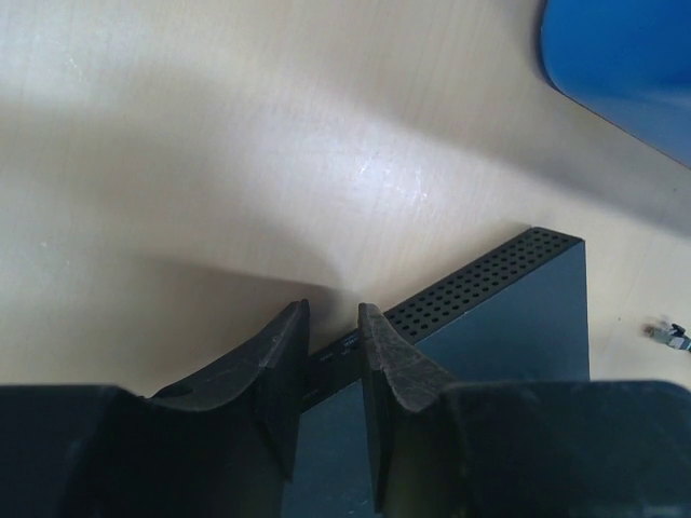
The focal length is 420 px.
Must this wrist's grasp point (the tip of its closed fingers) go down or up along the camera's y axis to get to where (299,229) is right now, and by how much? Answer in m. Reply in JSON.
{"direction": "up", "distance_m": 0.028}

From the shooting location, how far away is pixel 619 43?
0.428 ft

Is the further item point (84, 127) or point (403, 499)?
point (84, 127)

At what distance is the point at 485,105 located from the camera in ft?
0.526

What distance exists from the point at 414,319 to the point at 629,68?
10.8 cm

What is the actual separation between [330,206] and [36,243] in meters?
0.084

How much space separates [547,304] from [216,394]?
14.8 cm

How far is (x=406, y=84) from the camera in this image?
0.469ft

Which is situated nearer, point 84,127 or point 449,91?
point 84,127

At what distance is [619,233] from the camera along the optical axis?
0.734 ft

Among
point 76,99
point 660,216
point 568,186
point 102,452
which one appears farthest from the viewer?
point 660,216

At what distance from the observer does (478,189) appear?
6.72 inches

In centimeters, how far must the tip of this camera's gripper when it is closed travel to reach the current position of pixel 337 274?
1.3

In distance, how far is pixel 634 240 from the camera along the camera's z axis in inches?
9.12

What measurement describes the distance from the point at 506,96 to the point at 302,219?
0.312 ft

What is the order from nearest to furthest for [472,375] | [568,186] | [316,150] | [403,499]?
[403,499] → [316,150] → [472,375] → [568,186]

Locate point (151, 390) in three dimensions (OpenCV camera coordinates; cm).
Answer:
(-6.3, 4.0, 13.4)

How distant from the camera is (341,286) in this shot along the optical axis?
15.5 centimetres

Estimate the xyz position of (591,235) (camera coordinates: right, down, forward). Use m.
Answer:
(0.123, -0.015, 0.213)

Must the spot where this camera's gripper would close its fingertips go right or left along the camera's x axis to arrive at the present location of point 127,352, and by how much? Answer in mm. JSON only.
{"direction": "left", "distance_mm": 61}

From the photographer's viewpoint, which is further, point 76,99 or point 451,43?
point 451,43

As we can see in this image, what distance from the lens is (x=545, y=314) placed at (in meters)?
0.176

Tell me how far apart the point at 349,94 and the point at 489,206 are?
7.8 cm

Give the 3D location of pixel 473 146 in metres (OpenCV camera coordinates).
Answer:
(0.048, -0.046, 0.163)

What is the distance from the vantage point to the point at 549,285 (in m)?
0.172

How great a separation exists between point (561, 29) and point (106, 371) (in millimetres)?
188

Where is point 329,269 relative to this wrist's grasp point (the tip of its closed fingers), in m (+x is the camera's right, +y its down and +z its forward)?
(-0.001, -0.015, 0.001)
